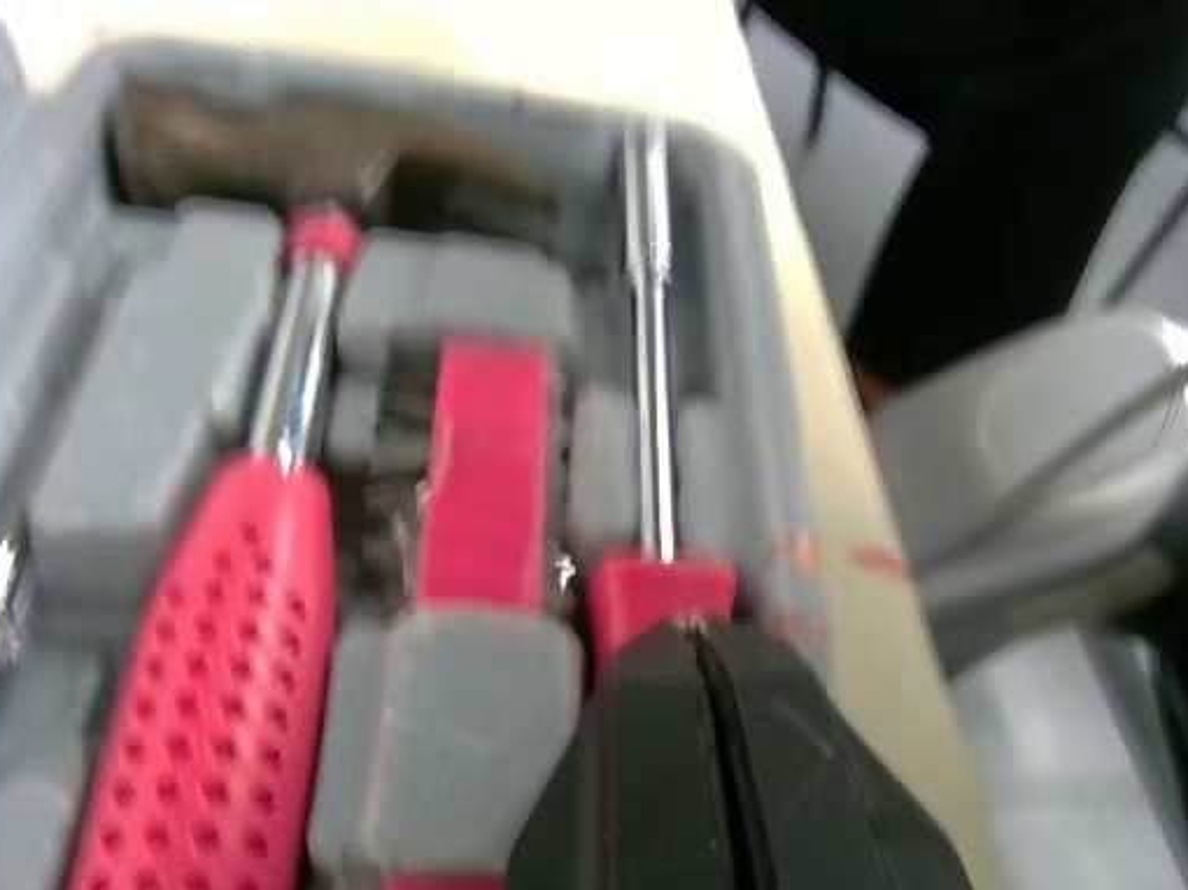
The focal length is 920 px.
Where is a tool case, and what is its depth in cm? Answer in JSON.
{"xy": [497, 790], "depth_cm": 8.8}
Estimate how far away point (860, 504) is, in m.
0.140
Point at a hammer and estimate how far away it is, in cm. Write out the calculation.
Position in the image: (399, 168)
Opposite edges: (110, 137), (547, 187)
Span in the image = √((547 - 110)² + (187 - 137)²) = 440 px
True span ≈ 6.7 cm
Depth = focal length · true span / span in the image = 920 · 6.7 / 440 = 14.0 cm
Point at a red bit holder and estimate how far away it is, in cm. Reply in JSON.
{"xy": [481, 553], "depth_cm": 10.7}
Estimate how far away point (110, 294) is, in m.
0.121
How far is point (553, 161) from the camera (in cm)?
14.3
